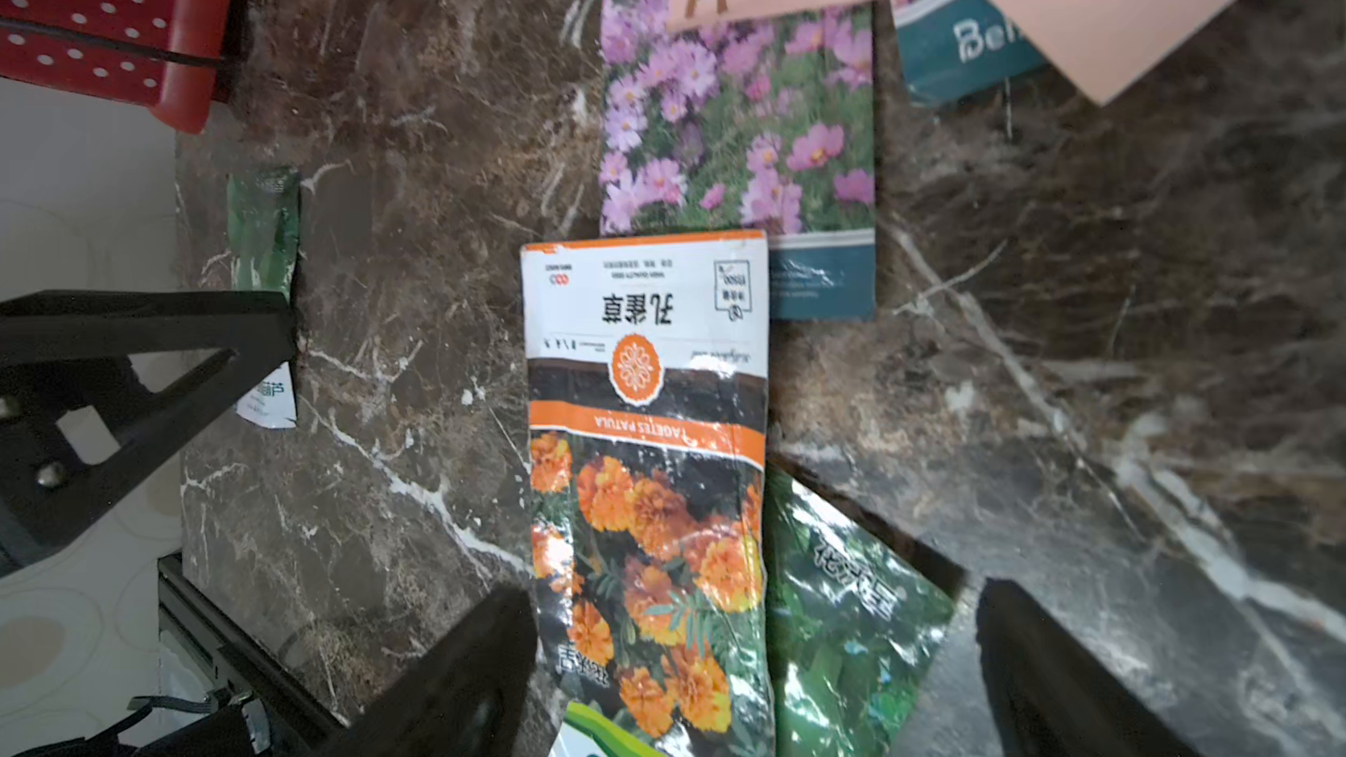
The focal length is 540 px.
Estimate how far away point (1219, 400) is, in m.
0.12
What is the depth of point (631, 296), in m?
0.20
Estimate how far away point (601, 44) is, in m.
0.20
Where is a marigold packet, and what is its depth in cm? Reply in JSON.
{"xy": [646, 316], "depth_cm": 19.3}
